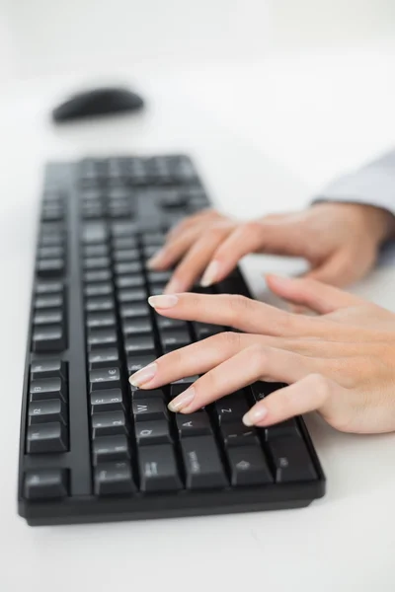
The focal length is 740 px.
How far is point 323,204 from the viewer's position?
688 mm

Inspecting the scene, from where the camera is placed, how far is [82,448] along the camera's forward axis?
0.39 metres

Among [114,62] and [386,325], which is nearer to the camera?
[386,325]

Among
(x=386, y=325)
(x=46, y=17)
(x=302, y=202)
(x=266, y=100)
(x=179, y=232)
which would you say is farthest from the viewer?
(x=46, y=17)

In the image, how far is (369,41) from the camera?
4.67 feet

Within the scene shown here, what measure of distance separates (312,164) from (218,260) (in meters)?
0.34

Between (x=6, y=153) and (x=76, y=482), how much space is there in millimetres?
628

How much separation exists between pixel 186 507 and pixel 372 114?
791 millimetres

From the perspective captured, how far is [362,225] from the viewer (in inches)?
26.1

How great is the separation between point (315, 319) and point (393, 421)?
0.10m

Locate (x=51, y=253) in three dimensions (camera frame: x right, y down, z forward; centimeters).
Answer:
(-12, -4, 62)

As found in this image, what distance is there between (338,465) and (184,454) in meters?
0.09

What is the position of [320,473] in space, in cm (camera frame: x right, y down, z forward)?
(6, 9, 37)

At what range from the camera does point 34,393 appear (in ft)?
1.40

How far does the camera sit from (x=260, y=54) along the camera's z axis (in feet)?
5.22

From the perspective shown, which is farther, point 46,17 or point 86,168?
point 46,17

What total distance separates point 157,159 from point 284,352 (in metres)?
0.45

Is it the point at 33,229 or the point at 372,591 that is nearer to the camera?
the point at 372,591

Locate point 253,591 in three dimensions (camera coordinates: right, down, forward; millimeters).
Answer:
(25, 133, 333)

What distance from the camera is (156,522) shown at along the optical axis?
0.37 m

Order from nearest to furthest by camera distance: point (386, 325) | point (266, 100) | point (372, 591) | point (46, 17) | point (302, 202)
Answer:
point (372, 591) < point (386, 325) < point (302, 202) < point (266, 100) < point (46, 17)

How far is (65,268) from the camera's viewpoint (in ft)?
1.95

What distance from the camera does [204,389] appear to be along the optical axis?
42 centimetres
